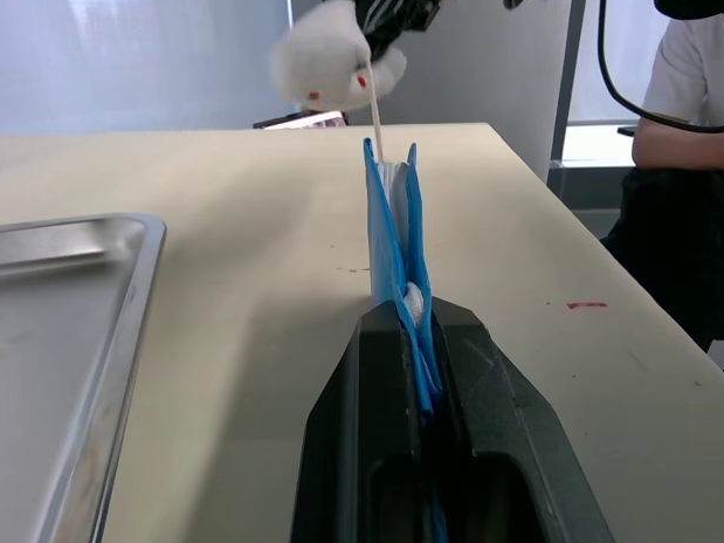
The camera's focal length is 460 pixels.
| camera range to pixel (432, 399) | 0.070 m |
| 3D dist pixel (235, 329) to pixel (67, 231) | 0.164 m |
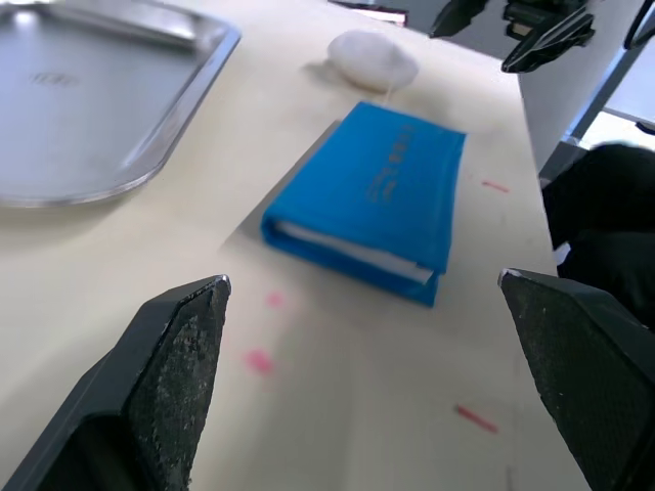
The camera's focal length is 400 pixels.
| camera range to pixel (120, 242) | 0.168 m |
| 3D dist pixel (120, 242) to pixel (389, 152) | 0.157 m |
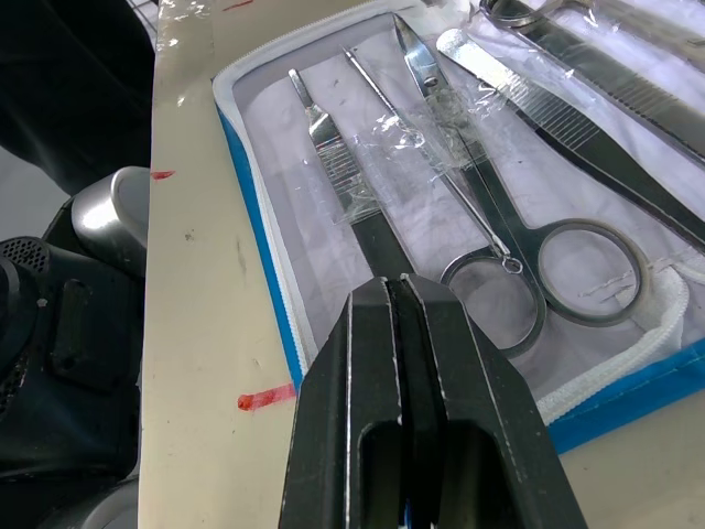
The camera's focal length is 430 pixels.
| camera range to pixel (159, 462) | 0.100 m |
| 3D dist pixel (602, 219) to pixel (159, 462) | 0.119 m |
